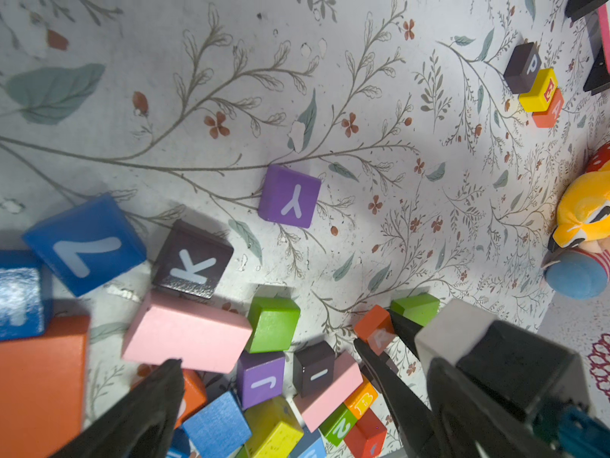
Is the point at [46, 204] in excess of 8 inches from the lens?
(A) Yes
(B) No
Answer:
(B) No
In three-dimensional space, how far apart are the point at [336, 30] and the point at [46, 204]?
(A) 31.5 inches
(B) 6.5 inches
(C) 69.2 inches
(D) 14.3 inches
Answer:
(B) 6.5 inches
Looking at this photo, what's the depth of the point at [521, 104]?
(A) 10.6 inches
(B) 23.1 inches
Answer:
(A) 10.6 inches
How far does the camera sit from the point at [336, 30]?
(A) 50.0 inches
(B) 12.0 inches
(C) 24.5 inches
(D) 5.9 inches
Answer:
(D) 5.9 inches
Can you tell if the point at [345, 54] is closer to the camera than the point at [335, 363]?
(A) No
(B) Yes
Answer:
(B) Yes
Does the point at [65, 275] or the point at [341, 229] sit farther from the camera?
(A) the point at [65, 275]
(B) the point at [341, 229]
Answer:
(B) the point at [341, 229]
